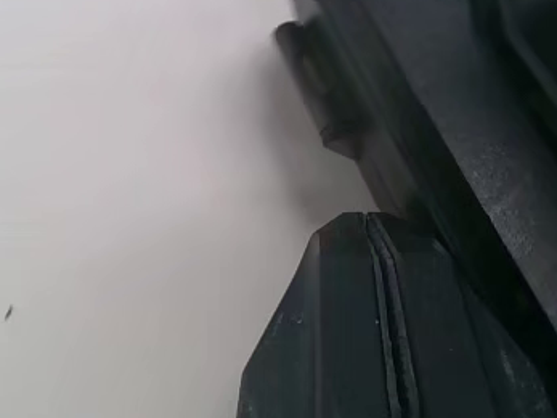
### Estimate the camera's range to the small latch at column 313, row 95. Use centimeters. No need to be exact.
11 cm

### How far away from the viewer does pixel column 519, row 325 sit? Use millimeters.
75 mm

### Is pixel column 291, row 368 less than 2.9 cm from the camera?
no

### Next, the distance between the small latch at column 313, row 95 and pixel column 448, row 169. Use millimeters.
34 mm

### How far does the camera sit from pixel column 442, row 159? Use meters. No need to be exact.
0.08 m

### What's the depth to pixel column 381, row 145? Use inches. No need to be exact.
4 in

